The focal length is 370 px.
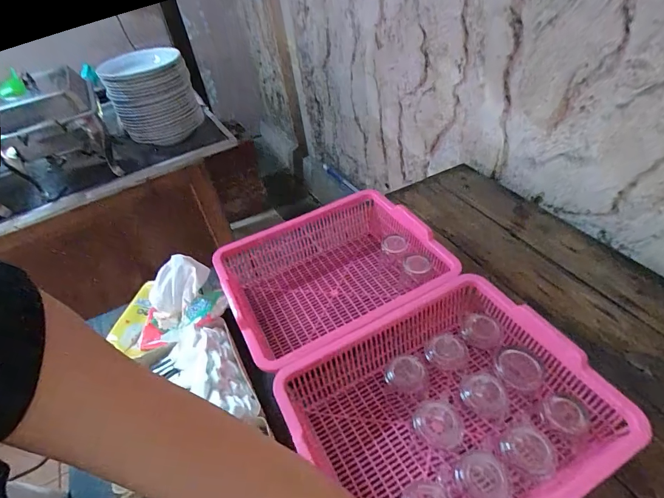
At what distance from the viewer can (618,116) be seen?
70.6cm

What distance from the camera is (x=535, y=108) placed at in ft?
2.738

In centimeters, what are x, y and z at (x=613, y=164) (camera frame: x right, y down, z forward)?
(57.7, -17.2, 75.4)

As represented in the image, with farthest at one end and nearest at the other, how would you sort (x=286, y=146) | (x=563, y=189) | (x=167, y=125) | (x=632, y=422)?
(x=286, y=146) → (x=167, y=125) → (x=563, y=189) → (x=632, y=422)

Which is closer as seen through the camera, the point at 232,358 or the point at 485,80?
the point at 232,358

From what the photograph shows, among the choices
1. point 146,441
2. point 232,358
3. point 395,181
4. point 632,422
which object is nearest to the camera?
point 146,441

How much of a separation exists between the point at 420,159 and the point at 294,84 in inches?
36.62

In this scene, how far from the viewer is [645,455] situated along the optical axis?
1.673ft

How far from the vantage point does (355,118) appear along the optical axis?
60.29 inches

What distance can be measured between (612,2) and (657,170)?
12.09 inches

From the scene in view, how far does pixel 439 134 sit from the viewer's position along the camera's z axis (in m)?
1.203

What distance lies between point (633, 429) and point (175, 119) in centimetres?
109.6

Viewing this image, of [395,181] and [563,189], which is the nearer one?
[563,189]

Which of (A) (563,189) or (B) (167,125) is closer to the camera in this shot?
(A) (563,189)

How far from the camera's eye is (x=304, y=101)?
74.63 inches

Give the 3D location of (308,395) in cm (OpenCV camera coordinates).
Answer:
(-3.8, 23.6, 59.1)

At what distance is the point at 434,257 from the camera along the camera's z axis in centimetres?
70.1

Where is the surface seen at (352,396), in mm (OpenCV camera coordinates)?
(34, 242, 603)

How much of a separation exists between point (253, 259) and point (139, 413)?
607 millimetres

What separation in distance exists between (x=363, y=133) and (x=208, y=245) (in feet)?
2.562

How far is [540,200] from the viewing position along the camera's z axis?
37.42 inches

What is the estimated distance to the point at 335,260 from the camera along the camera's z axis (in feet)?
2.730

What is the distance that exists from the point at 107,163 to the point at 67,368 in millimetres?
986
